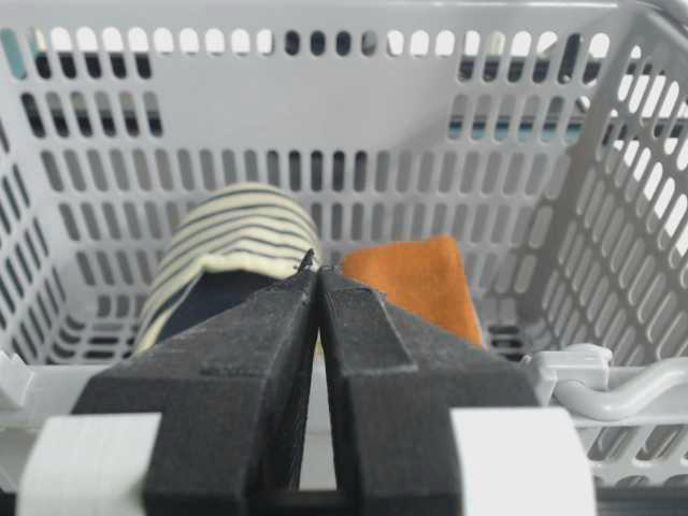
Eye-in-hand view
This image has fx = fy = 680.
Could you figure out which of the surface at <203, 32> and the surface at <584, 154> is farther away?

the surface at <584, 154>

How much distance separates the camera from the surface at <620, 57>? Round it.

40 centimeters

Give the depth of the surface at <602, 29> relative to the camera. Round it.

39 centimeters

what is distance of the surface at <331, 246> to the camera
Round it.

49 centimeters

Work out which of the surface at <626, 31> and the surface at <553, 330> is closer to the camera.

the surface at <626, 31>

How far does the surface at <553, 330> sit from the surface at <203, 32>? Round it.

32 centimeters

